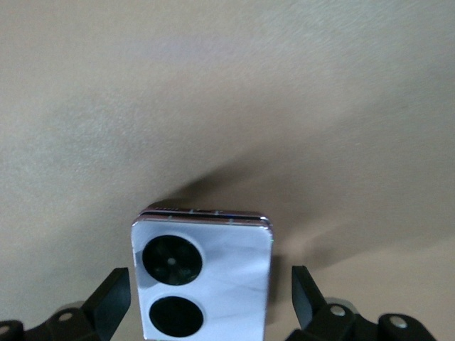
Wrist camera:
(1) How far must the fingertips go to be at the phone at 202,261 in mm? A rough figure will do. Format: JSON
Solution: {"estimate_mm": 25}
